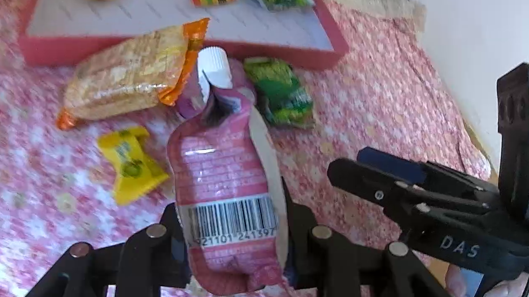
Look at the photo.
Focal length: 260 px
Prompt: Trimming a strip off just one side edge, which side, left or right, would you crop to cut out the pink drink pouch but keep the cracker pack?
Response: right

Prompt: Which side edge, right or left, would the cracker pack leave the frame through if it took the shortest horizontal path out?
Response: left

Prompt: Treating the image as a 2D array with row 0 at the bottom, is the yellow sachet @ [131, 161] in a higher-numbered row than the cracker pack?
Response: no

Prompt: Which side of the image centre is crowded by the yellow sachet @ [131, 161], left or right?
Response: left

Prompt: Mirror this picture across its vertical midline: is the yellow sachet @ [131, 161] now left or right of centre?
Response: right

